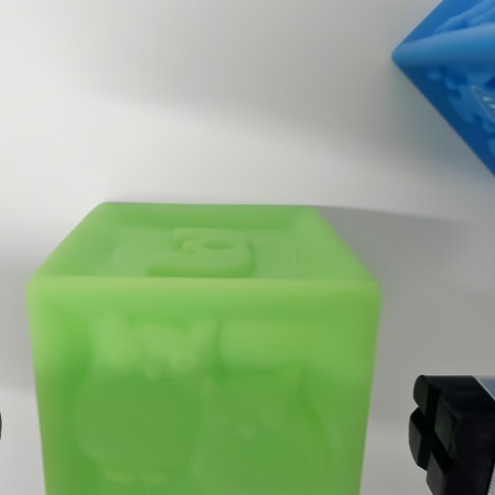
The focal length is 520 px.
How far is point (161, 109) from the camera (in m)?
0.123
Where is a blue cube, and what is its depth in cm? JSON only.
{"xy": [470, 57], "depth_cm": 8.5}
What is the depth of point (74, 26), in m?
0.118
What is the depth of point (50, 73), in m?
0.121
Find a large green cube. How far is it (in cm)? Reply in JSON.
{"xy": [204, 334], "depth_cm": 8.3}
